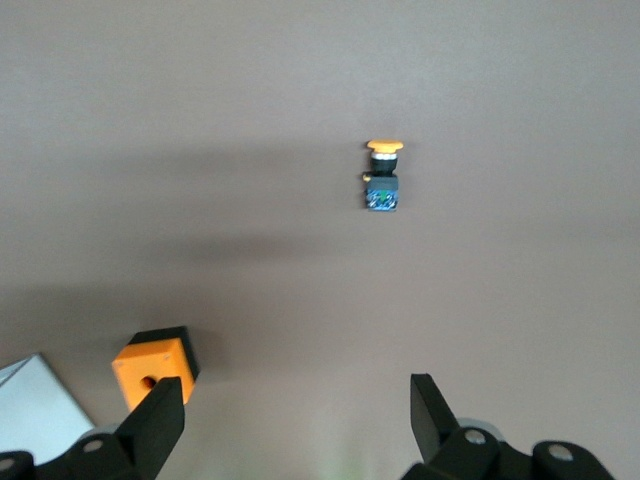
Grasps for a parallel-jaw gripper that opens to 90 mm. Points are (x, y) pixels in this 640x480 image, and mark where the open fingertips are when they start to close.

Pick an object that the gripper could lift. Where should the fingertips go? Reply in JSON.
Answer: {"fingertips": [[354, 174], [403, 174]]}

